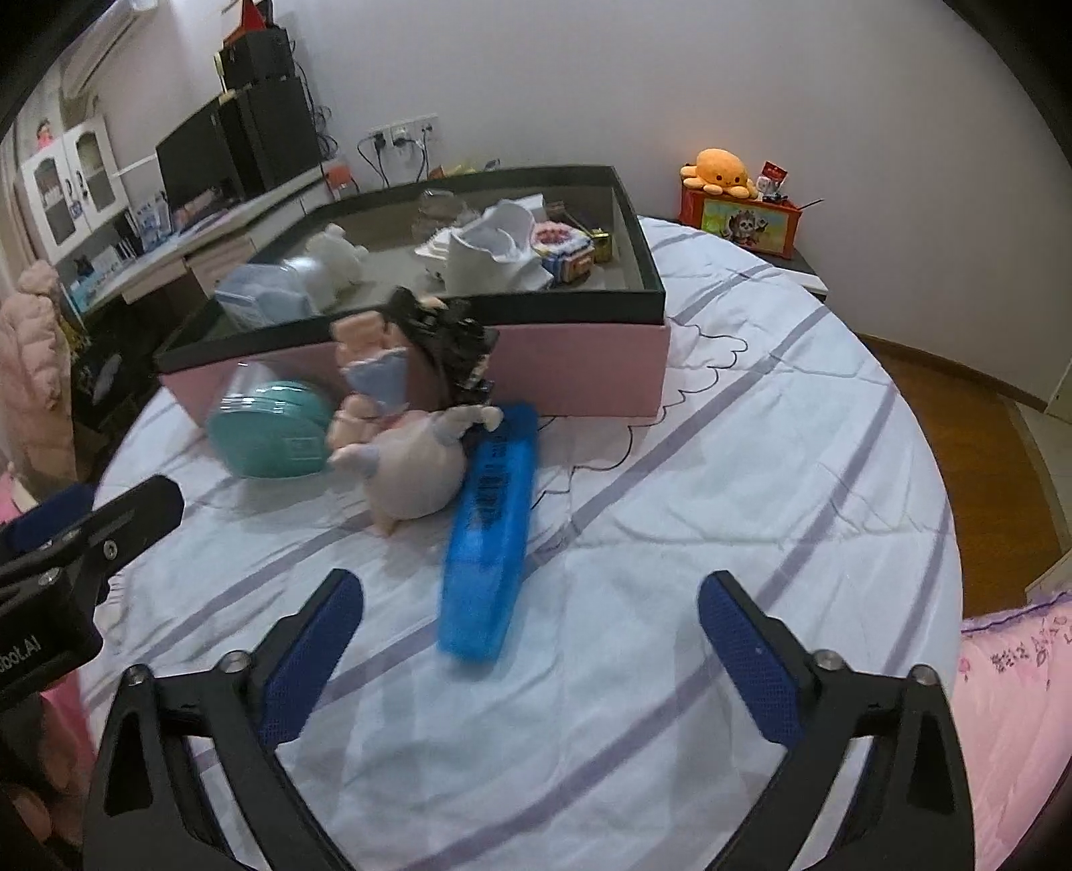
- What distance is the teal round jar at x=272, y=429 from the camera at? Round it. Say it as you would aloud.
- fifteen centimetres
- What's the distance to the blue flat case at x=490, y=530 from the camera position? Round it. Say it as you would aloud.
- fourteen centimetres
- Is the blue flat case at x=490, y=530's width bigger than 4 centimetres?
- no
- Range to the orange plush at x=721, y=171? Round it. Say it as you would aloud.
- seventy-nine centimetres
